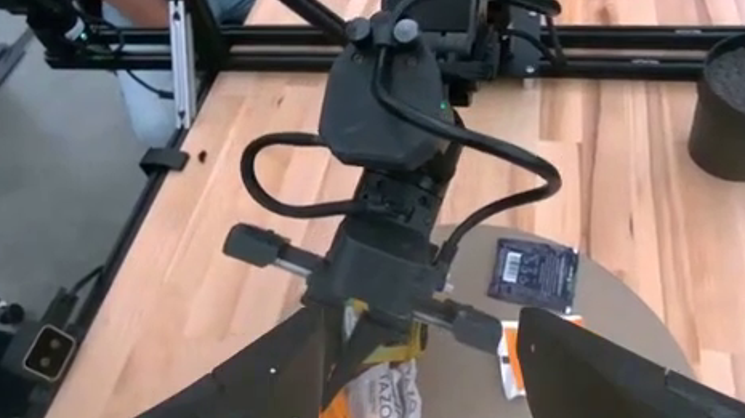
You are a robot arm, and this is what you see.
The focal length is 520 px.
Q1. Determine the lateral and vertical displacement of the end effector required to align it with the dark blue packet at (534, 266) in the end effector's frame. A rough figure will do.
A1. right: 0.13 meters / down: 0.14 meters

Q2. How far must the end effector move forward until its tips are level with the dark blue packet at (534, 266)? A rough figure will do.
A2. 0.35 meters

